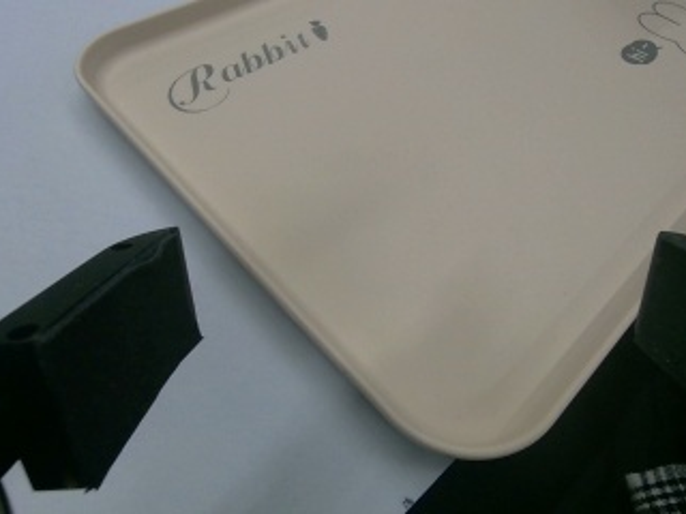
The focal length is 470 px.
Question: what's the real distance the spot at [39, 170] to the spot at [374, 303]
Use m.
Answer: 0.155 m

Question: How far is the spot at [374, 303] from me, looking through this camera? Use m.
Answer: 0.173 m

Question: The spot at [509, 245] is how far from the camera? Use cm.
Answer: 18.9 cm

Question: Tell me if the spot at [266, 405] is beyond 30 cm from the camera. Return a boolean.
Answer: false

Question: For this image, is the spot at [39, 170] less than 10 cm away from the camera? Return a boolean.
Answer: false

